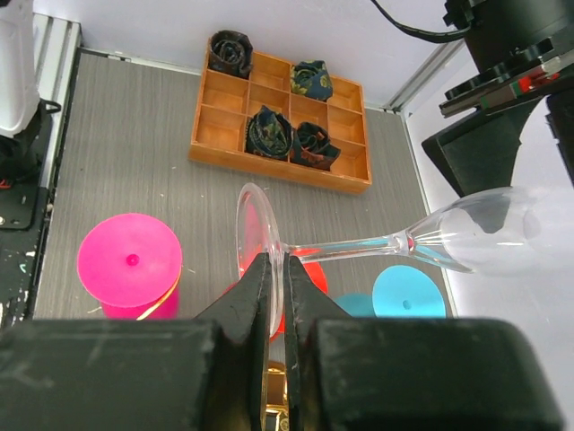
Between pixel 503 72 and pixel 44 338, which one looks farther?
pixel 503 72

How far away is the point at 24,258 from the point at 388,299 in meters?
0.47

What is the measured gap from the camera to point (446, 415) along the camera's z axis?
0.03 metres

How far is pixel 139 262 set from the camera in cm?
27.5

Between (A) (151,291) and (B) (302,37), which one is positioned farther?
(B) (302,37)

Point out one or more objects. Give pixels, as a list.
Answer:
- stem (360, 244)

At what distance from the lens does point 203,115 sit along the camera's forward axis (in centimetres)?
63.6

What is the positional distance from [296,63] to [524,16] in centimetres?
63.3

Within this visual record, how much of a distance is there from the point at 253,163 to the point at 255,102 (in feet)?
0.49

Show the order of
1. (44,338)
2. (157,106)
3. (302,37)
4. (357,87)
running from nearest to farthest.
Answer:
(44,338)
(157,106)
(302,37)
(357,87)

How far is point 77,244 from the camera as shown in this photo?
0.50 metres

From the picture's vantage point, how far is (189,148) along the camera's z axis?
59.0cm

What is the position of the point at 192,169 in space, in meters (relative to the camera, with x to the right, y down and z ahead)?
(-0.156, -0.088, 0.613)

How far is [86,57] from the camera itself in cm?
63.0

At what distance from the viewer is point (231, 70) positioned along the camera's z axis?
0.66 m

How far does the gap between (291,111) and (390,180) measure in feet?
0.85

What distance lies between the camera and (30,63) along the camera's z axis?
34.6 cm

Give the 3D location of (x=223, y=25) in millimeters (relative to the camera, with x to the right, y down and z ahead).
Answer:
(-112, -373, 672)
